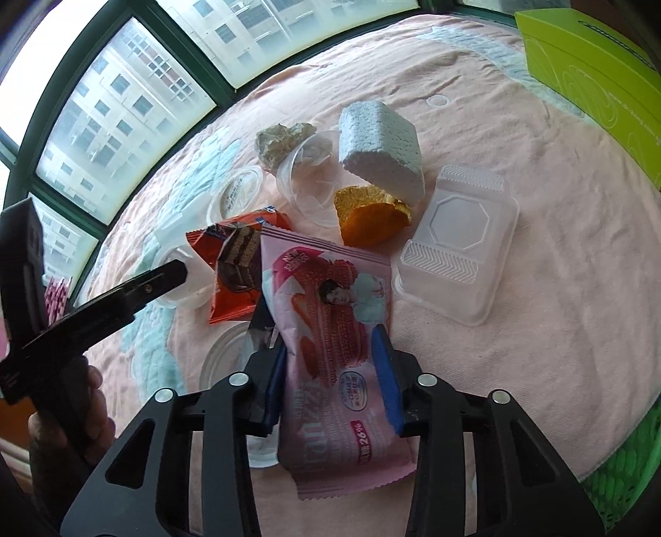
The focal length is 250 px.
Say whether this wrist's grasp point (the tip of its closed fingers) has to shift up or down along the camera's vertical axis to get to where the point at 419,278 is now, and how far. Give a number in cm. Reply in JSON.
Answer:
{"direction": "up", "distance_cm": 3.1}

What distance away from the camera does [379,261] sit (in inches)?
5.72

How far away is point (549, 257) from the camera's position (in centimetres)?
10.6

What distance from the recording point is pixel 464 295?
11.9 centimetres

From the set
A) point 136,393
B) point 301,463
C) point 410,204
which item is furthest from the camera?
point 136,393

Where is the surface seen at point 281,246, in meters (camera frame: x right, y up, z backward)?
(-0.024, 0.010, -0.120)

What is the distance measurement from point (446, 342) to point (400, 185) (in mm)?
91

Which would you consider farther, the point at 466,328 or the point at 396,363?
the point at 466,328

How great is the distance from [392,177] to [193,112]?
2.038ft

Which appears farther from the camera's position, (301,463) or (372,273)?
(372,273)

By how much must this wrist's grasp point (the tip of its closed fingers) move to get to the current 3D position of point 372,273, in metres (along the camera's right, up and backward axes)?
(0.020, 0.033, -0.008)

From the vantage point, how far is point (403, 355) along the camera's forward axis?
9.4cm

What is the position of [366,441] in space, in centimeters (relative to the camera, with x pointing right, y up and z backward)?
(1.3, -6.8, -8.2)

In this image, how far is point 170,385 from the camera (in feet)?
0.64

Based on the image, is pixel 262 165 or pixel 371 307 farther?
pixel 262 165

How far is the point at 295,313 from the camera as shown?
10.6 centimetres

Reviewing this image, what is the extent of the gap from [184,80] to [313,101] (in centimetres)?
40.5

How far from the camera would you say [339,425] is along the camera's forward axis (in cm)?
8.6

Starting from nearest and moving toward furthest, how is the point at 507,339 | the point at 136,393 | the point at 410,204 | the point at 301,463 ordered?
the point at 301,463
the point at 507,339
the point at 410,204
the point at 136,393

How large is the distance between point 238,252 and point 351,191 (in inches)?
3.30

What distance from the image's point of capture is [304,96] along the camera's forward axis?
12.64 inches

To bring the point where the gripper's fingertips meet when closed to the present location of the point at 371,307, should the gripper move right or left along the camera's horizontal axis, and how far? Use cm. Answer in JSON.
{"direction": "right", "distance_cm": 1.8}

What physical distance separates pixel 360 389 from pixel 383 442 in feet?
0.09

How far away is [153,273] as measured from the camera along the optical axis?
0.474ft

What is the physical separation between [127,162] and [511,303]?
2.767 ft

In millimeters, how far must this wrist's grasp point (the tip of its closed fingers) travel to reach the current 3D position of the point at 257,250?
67

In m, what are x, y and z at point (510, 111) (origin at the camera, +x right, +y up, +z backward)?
(0.161, 0.141, -0.156)
